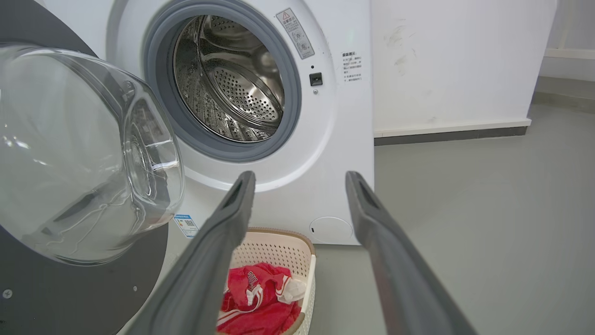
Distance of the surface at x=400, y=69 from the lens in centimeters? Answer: 89.3 cm.
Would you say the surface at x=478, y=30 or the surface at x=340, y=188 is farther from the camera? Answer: The surface at x=478, y=30.
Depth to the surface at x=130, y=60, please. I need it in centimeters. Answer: 47.3 cm.
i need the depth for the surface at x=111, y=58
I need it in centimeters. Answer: 46.5 cm.
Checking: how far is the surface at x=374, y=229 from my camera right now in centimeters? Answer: 7.9 cm.
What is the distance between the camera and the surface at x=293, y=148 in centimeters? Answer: 51.2 cm.
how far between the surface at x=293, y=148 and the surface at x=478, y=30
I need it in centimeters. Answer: 82.4 cm.
